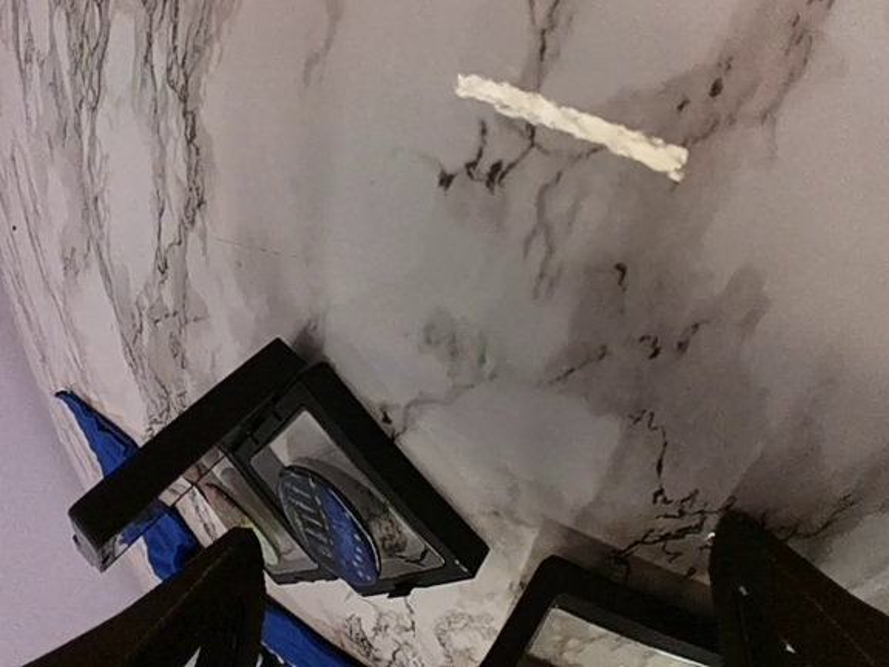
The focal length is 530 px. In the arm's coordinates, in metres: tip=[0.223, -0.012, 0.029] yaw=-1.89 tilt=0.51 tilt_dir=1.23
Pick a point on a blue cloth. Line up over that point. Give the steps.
Blue cloth: pixel (176, 544)
Spot straight below the gripper: (540, 483)
Gap right in the picture ≈ -0.268 m
Gap up in the picture ≈ -0.212 m
Picture right, in the arm's axes = (cos(yaw), sin(yaw)) = (cos(-1.89), sin(-1.89)) = (-0.314, -0.949)
Picture up, in the arm's axes = (-sin(yaw), cos(yaw)) = (0.949, -0.314)
Move = gap right * picture right + gap up * picture up = -0.268 * (-0.314, -0.949) + (-0.212) * (0.949, -0.314) = (-0.117, 0.321) m
New position = tip + move = (0.223, -0.012) + (-0.117, 0.321) = (0.106, 0.309) m
Distance to move = sqrt((-0.117)^2 + 0.321^2) = 0.342 m
Lined up already (within 0.02 m)? 0.342 >= 0.02, so no
